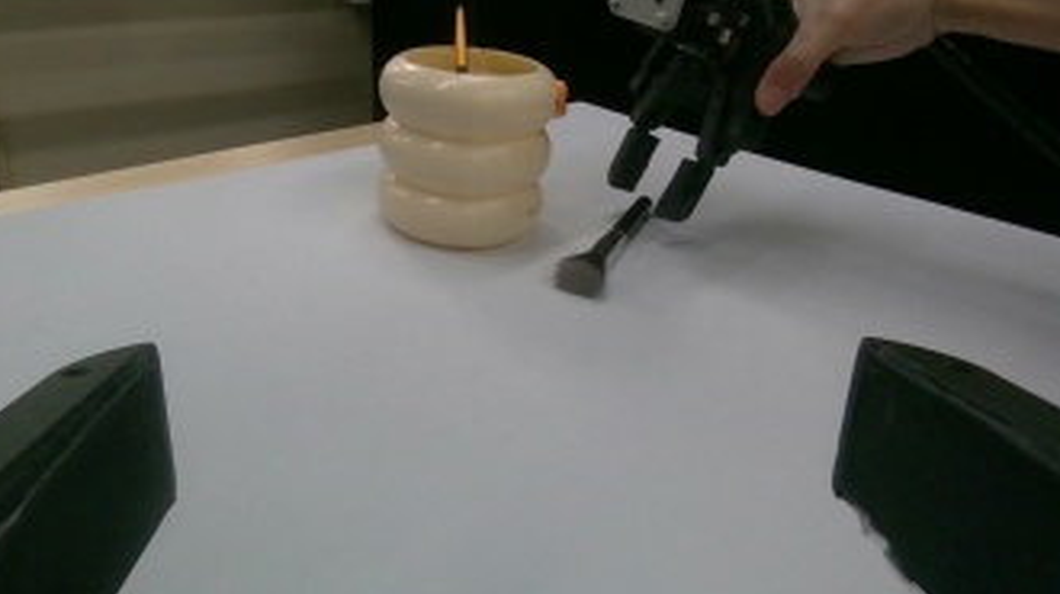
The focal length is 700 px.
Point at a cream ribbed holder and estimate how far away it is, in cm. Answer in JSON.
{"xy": [464, 130], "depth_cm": 36.9}
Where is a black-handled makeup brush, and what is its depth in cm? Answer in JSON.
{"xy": [583, 271], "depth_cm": 36.9}
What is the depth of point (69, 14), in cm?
134.8
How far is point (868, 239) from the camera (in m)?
0.473
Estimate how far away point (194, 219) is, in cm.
41.8
